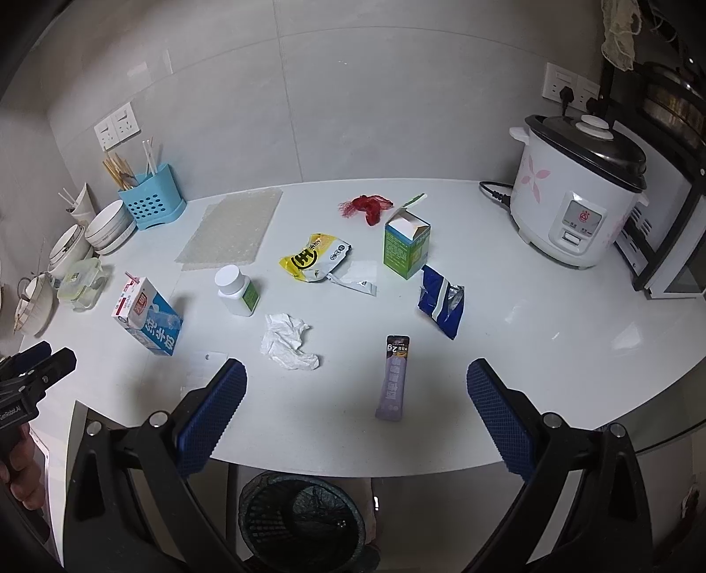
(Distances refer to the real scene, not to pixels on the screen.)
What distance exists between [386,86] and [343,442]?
22.01 inches

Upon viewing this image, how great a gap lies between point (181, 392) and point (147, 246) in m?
0.412

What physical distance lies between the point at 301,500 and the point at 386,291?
70.1 cm

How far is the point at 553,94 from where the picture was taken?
0.347 meters

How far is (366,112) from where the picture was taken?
0.445 m

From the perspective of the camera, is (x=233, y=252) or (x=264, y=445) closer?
(x=264, y=445)

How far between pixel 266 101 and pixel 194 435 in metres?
0.556

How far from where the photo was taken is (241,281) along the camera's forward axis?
12.97 inches

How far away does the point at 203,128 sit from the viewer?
44.2 cm

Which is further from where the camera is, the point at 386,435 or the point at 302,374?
the point at 302,374

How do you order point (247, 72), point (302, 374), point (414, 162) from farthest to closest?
point (414, 162)
point (247, 72)
point (302, 374)

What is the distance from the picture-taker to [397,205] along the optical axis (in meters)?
0.501

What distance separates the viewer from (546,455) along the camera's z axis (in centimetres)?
4.8

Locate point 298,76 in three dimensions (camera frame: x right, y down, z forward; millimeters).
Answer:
(-114, -389, 382)

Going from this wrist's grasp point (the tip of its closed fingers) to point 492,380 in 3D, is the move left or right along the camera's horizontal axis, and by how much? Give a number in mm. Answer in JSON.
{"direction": "right", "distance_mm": 47}

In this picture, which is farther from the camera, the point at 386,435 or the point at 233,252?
the point at 233,252

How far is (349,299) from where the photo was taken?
371 millimetres

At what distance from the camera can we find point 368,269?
40.3 cm

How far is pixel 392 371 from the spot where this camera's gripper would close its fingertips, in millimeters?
187

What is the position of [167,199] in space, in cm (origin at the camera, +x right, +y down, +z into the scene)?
(-46.0, -20.9, 50.5)

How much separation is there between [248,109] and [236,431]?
0.554 m

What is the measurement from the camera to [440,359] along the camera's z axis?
308 mm

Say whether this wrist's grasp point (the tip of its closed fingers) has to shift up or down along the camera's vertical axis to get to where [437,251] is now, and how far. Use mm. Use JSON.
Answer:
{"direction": "up", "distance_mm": 93}

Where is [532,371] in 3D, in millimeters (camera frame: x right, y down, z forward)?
(220, 107, 284)

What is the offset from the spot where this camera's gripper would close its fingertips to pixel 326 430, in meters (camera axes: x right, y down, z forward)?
(-0.037, 0.118, 0.134)

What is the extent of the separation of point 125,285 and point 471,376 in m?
0.406

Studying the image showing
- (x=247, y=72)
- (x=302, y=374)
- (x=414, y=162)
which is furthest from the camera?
(x=414, y=162)
